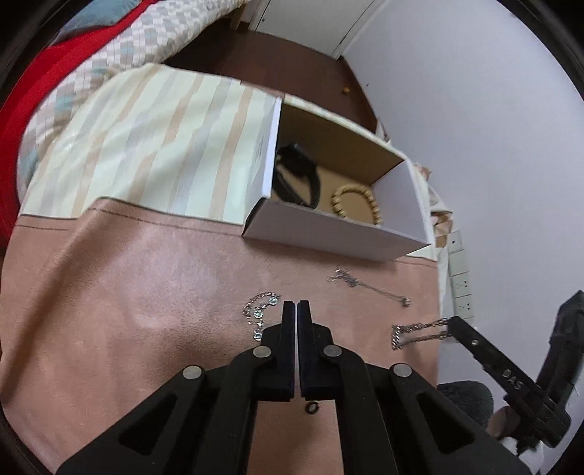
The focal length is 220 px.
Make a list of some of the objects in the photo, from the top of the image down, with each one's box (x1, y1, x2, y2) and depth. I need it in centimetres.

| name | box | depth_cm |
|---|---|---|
| white cardboard box | [243, 96, 434, 262] | 23.2 |
| black wristwatch | [272, 143, 321, 209] | 22.5 |
| wooden bead bracelet | [331, 184, 382, 225] | 27.9 |
| white power strip | [447, 231, 474, 320] | 70.1 |
| silver necklace | [328, 267, 412, 307] | 23.0 |
| silver necklace | [242, 292, 281, 341] | 17.9 |
| black ring | [305, 401, 319, 415] | 16.9 |

